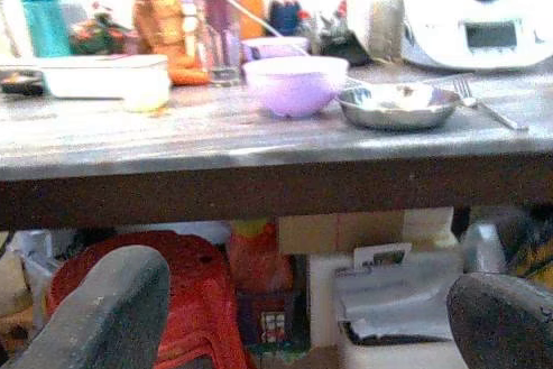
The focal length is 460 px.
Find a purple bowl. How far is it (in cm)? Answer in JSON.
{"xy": [295, 83], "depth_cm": 55.9}
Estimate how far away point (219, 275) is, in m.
0.755
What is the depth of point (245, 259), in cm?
113.2
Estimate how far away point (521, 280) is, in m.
0.089
